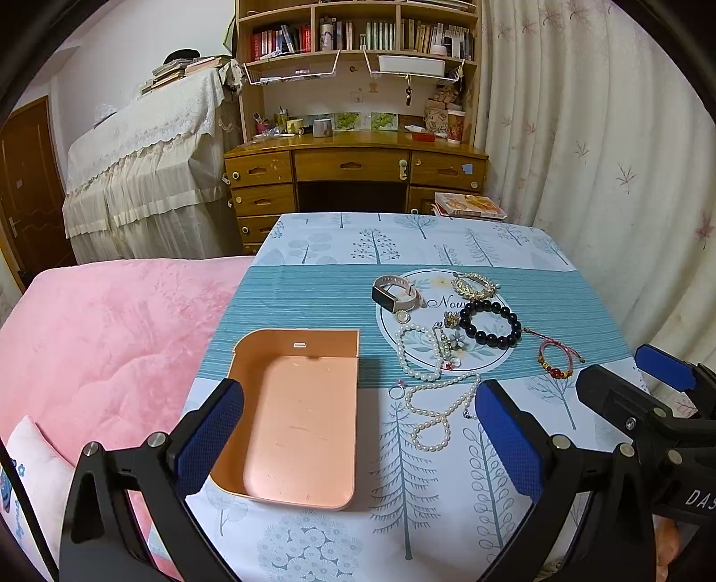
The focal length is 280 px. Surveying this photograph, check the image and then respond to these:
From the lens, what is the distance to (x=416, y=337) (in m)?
0.342

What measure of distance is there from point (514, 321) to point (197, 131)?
143.1 centimetres

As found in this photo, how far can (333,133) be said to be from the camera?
1.239 meters

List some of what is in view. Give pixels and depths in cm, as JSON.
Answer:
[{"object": "empty peach box", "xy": [296, 421], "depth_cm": 25.8}]

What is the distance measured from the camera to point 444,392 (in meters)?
0.283

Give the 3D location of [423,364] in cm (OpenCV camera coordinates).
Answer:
(7.8, 7.0, 31.1)

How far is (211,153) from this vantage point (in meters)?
1.057

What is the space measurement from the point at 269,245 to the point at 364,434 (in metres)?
0.400

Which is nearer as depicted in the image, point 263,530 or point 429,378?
point 263,530

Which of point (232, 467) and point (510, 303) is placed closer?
point (232, 467)

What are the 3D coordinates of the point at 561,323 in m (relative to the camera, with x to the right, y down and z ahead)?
(0.326, 0.030, 0.349)

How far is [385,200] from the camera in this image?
1187mm

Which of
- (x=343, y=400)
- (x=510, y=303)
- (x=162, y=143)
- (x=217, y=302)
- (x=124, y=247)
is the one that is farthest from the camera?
(x=124, y=247)

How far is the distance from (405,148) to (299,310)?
93.5 centimetres

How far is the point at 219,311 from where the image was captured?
55.5 cm

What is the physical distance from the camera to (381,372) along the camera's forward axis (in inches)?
12.01

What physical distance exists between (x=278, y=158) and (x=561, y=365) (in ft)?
3.974

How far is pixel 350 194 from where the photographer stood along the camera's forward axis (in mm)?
1175
